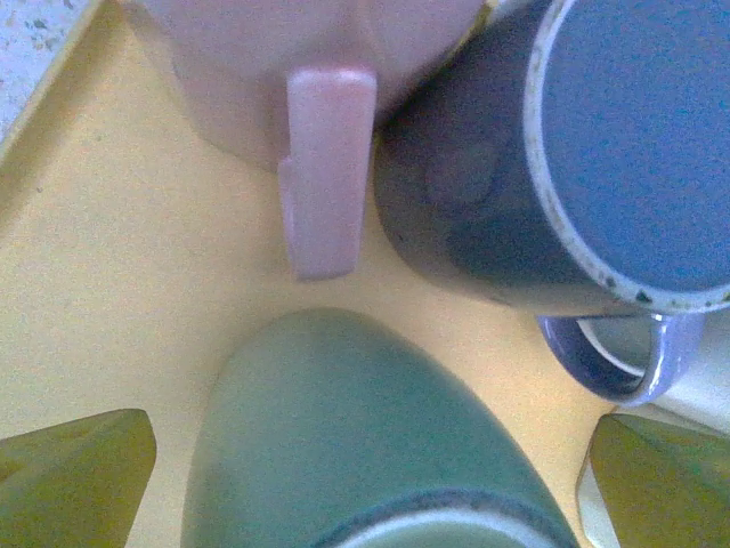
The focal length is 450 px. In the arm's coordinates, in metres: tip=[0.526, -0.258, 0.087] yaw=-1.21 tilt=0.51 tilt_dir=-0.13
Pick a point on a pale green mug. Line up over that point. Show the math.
Pale green mug: pixel (343, 412)
Going straight down, the gripper lands at: (371, 436)
Gap right in the image: about -0.007 m
Gap up in the image: about 0.009 m
Image right, in the arm's axes = (cos(yaw), sin(yaw)) = (cos(-1.21), sin(-1.21)) = (0.353, -0.936)
Image up, in the arm's axes = (-sin(yaw), cos(yaw)) = (0.936, 0.353)
Move = gap right * image right + gap up * image up = -0.007 * (0.353, -0.936) + 0.009 * (0.936, 0.353) = (0.006, 0.010) m
Goal = tip + move = (0.526, -0.258) + (0.006, 0.010) = (0.532, -0.248) m
Distance to move = sqrt(0.006^2 + 0.010^2) = 0.012 m
Lined up before moving (within 0.02 m)? 0.012 < 0.02, so yes
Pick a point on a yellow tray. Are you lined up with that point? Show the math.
Yellow tray: pixel (127, 331)
Going straight down, the gripper lands at: (371, 436)
Gap right in the image: about -0.065 m
Gap up in the image: about 0.014 m
Image right, in the arm's axes = (cos(yaw), sin(yaw)) = (cos(-1.21), sin(-1.21)) = (0.353, -0.936)
Image up, in the arm's axes = (-sin(yaw), cos(yaw)) = (0.936, 0.353)
Move = gap right * image right + gap up * image up = -0.065 * (0.353, -0.936) + 0.014 * (0.936, 0.353) = (-0.010, 0.066) m
Goal = tip + move = (0.526, -0.258) + (-0.010, 0.066) = (0.516, -0.192) m
Distance to move = sqrt((-0.010)^2 + 0.066^2) = 0.067 m
Lined up (within 0.02 m)? 0.067 >= 0.02, so no
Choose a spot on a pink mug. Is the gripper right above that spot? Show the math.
Pink mug: pixel (245, 69)
Going straight down, the gripper lands at: (371, 436)
Gap right in the image: about -0.025 m
Gap up in the image: about 0.068 m
Image right, in the arm's axes = (cos(yaw), sin(yaw)) = (cos(-1.21), sin(-1.21)) = (0.353, -0.936)
Image up, in the arm's axes = (-sin(yaw), cos(yaw)) = (0.936, 0.353)
Move = gap right * image right + gap up * image up = -0.025 * (0.353, -0.936) + 0.068 * (0.936, 0.353) = (0.055, 0.047) m
Goal = tip + move = (0.526, -0.258) + (0.055, 0.047) = (0.581, -0.211) m
Distance to move = sqrt(0.055^2 + 0.047^2) = 0.072 m
Lined up (within 0.02 m)? 0.072 >= 0.02, so no
